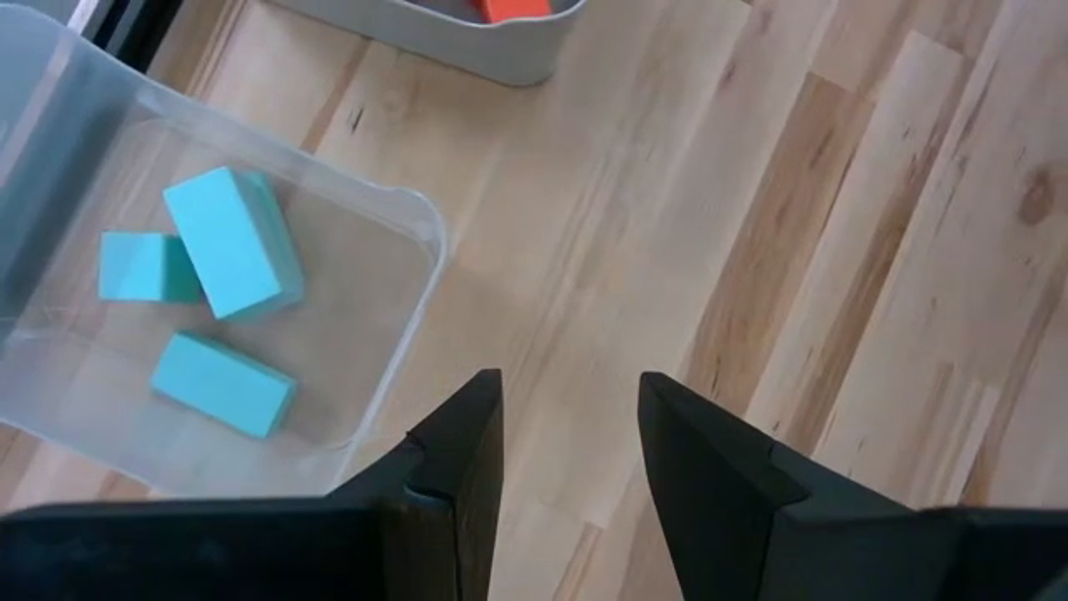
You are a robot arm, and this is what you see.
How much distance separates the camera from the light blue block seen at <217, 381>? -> ~25.5 centimeters
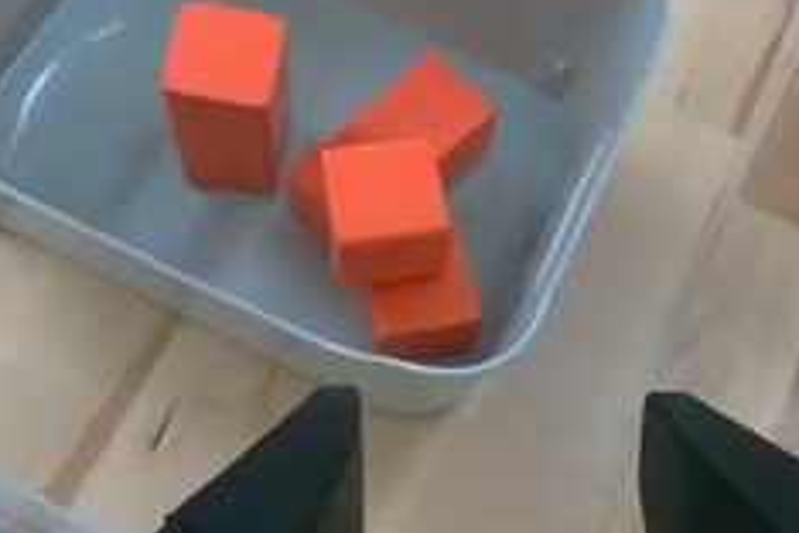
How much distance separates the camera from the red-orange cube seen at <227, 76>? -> ~29.9 centimeters
